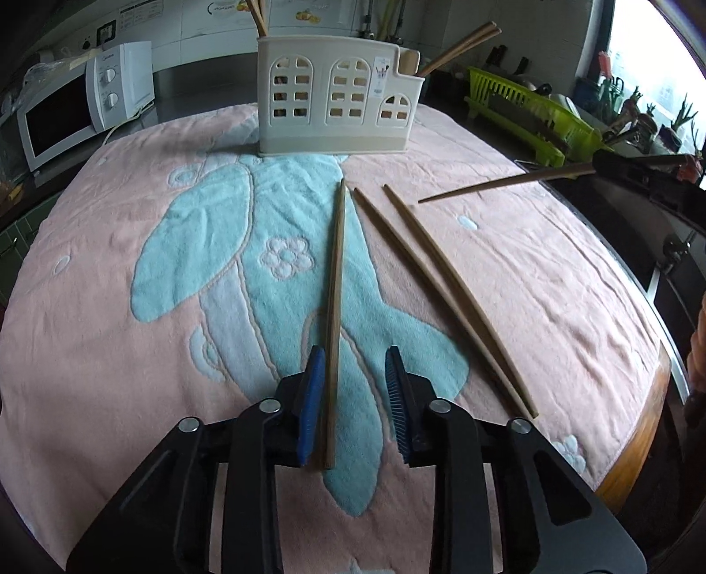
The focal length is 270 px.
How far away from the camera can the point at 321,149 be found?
286 millimetres

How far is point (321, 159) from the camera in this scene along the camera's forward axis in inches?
10.88

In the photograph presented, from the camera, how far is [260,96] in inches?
8.76

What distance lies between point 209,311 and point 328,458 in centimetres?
10.7

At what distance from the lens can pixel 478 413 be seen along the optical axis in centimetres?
13.0

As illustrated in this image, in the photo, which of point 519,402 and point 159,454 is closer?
point 159,454

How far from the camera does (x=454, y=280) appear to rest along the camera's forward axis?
189 mm

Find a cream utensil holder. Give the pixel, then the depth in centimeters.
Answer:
[336, 110], 25.4 centimeters

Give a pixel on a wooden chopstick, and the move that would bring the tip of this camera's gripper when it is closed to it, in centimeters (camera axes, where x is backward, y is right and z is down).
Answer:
(336,287), offset (-3.9, -1.2, -3.4)

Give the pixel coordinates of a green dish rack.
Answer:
(581, 135)

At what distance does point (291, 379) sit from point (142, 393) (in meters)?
0.097

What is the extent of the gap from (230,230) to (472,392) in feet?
0.665

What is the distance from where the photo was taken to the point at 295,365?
0.452 ft

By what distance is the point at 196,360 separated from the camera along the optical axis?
0.127m

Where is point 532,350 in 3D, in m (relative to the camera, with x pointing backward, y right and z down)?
(-0.161, 0.126, 0.047)

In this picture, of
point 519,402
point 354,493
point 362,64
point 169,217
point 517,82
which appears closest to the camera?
point 354,493

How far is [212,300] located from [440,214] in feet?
0.677

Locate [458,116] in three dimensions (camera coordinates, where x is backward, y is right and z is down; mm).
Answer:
(-666, 308, -508)

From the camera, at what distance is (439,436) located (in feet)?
0.217

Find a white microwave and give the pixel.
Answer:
(66,115)

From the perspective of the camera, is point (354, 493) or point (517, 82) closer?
point (354, 493)
